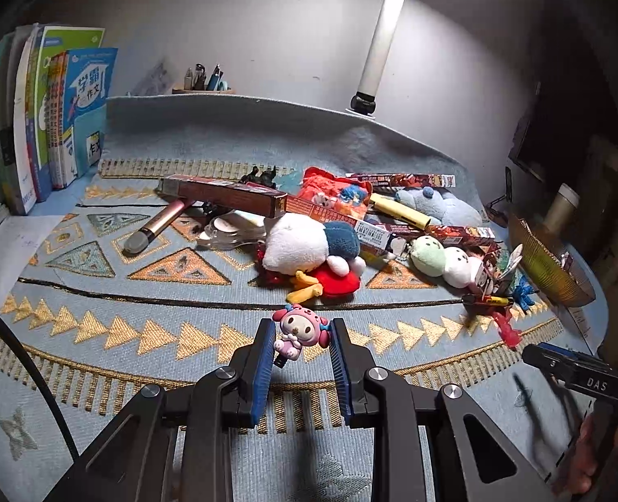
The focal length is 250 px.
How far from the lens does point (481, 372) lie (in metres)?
0.160

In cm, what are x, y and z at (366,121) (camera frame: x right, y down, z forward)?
(8.0, -17.9, 30.9)

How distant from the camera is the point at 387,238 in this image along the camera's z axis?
0.734 feet

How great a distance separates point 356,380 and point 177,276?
15.7 cm

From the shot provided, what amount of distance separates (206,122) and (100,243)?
19.4 centimetres

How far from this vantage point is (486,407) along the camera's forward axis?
133 mm

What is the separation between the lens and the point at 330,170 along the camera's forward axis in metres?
0.345

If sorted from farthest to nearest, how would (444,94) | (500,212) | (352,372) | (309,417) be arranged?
(500,212) → (444,94) → (309,417) → (352,372)

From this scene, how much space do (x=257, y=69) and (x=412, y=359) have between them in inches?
16.64

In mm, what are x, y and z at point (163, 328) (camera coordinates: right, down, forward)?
(-94, 50, 137)

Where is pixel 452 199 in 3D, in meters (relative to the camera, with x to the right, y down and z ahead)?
(0.208, -0.076, 0.316)

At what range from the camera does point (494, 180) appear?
495 millimetres

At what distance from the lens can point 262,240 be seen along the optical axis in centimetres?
22.1

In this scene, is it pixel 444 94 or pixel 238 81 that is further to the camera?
pixel 444 94

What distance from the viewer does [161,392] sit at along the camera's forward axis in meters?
0.059

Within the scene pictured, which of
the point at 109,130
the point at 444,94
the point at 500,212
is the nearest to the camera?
the point at 109,130

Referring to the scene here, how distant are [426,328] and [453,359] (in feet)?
0.122

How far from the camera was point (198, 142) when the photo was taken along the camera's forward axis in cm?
28.2

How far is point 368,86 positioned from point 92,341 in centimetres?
40.9

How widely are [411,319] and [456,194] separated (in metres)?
0.361

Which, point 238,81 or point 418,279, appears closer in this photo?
point 418,279

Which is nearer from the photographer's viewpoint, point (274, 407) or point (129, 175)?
point (274, 407)

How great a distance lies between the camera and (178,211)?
22.7 centimetres
